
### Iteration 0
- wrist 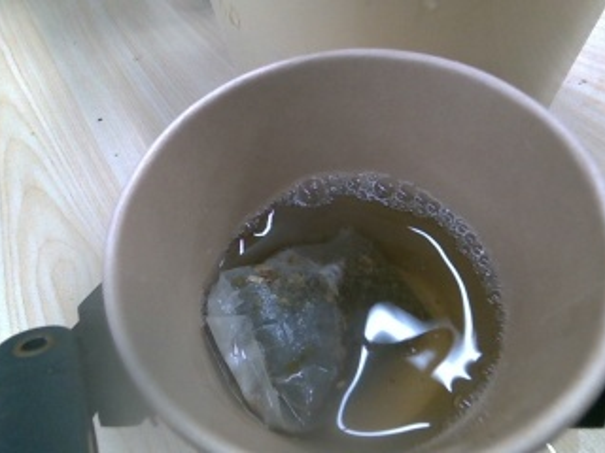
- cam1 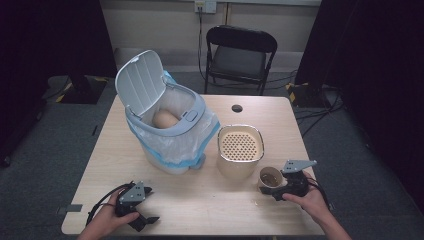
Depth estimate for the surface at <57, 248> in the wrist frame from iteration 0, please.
Approximately 6.6 in.

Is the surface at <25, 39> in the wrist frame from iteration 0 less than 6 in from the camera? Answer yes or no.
No.


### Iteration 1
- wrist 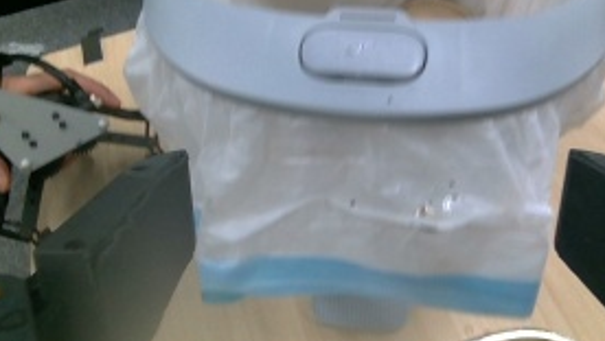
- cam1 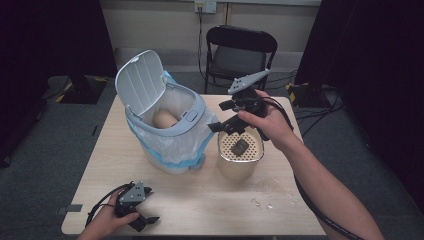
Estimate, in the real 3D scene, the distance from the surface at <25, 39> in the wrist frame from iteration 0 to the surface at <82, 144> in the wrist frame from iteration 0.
Approximately 5.4 in.

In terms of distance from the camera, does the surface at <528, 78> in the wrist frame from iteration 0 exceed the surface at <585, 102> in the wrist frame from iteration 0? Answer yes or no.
No.

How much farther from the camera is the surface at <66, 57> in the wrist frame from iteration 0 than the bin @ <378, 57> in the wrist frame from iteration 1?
4.0 in.

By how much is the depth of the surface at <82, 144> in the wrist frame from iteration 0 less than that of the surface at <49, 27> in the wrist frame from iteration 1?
54.1 in.

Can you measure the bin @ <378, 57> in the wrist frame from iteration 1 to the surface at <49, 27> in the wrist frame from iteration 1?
Approximately 67.4 in.

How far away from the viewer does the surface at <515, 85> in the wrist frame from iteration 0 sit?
Approximately 4.9 in.

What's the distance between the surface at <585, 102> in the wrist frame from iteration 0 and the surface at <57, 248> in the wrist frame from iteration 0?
Approximately 9.0 in.

